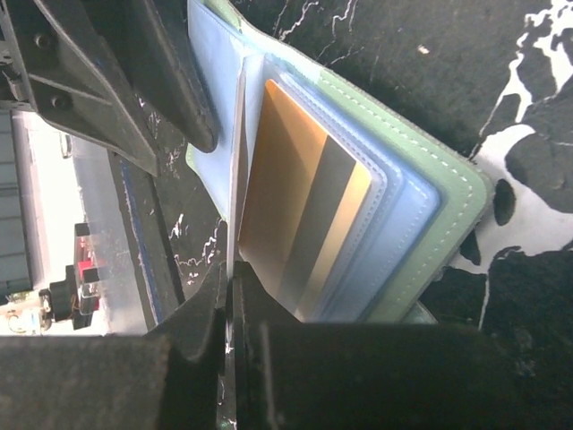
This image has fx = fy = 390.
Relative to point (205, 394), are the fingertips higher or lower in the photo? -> Higher
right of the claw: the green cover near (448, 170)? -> Yep
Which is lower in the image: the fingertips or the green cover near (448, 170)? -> The fingertips
